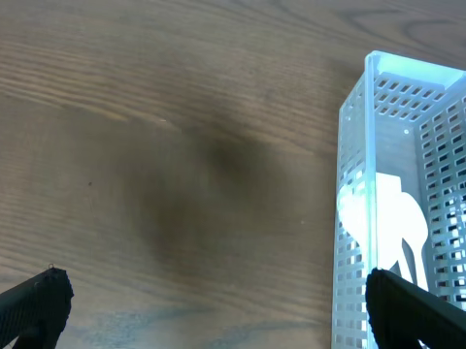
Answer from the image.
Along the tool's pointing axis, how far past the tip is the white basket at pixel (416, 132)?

About 307 mm, forward only.

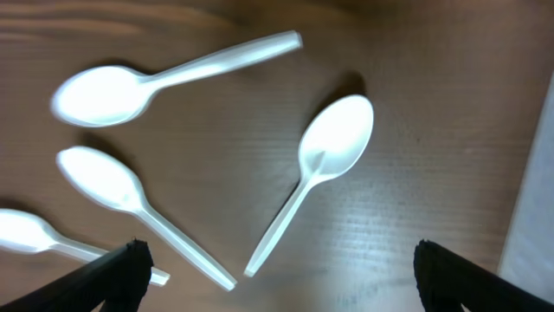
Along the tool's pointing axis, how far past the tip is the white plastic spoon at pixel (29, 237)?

About 119 mm, forward only.

